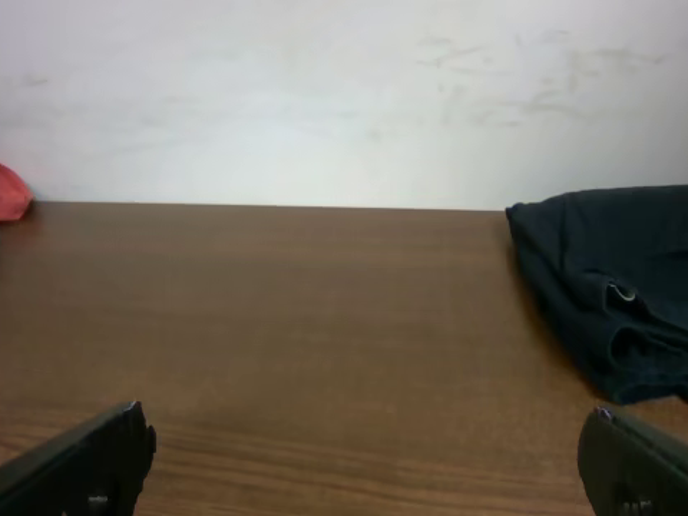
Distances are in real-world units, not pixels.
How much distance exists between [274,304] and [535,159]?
364 millimetres

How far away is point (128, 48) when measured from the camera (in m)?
0.587

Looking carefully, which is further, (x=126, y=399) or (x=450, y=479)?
(x=126, y=399)

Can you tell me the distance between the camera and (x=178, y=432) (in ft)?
1.046

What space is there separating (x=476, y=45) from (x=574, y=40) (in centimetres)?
10.5

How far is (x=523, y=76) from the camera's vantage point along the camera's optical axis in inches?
20.51

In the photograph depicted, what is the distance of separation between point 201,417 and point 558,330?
28.2 cm

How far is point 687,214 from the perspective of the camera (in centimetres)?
41.2

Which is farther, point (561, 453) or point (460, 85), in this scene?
point (460, 85)

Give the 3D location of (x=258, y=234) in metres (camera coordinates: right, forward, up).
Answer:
(-0.105, 0.584, 0.029)

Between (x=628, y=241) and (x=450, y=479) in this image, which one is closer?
(x=450, y=479)

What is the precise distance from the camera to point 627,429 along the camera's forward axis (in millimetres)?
78

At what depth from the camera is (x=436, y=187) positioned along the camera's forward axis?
604 millimetres

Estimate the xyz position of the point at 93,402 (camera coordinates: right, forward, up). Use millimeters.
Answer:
(-184, 349, -106)

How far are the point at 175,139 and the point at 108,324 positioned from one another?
0.300 m

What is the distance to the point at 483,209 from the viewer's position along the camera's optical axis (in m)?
0.608

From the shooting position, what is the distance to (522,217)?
0.485 metres
